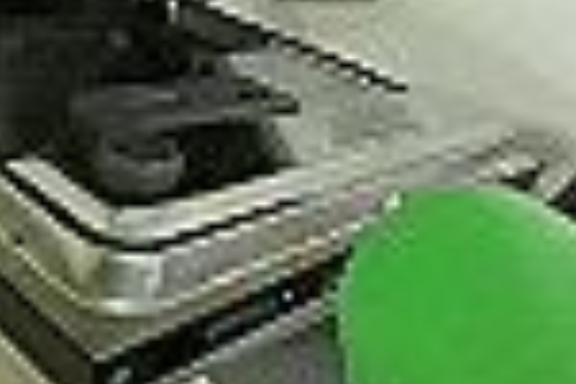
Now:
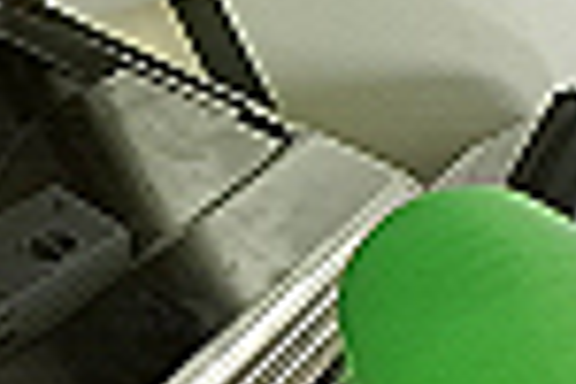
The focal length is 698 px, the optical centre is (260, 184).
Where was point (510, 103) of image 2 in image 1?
[574, 150]
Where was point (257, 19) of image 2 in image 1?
hidden
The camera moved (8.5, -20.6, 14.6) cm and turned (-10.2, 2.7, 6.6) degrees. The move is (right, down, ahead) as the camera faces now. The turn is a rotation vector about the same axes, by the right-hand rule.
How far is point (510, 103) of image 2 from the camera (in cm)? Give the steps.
Same point in image 1: (574, 150)
Lens distortion: small
Without the rotation = (574, 150) rotated by (10.2, -2.7, -6.6) degrees = (531, -10)
Disparity in y = -10 − 103 = -113 px
Pixels from centre = -10 − 184 = -194 px
Depth = (focal length × move down − pixels from centre × move ahead) ÷ disparity = (698 × (-20.6) − (-194) × 14.6) ÷ (-113) = (-14378.8 − (-2832.4)) ÷ (-113) = -11546.4 ÷ (-113) = 102.2 cm
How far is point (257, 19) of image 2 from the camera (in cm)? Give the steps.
Same point in image 1: hidden, so can't triangulate
Estimated depth ≈ 124.2 cm
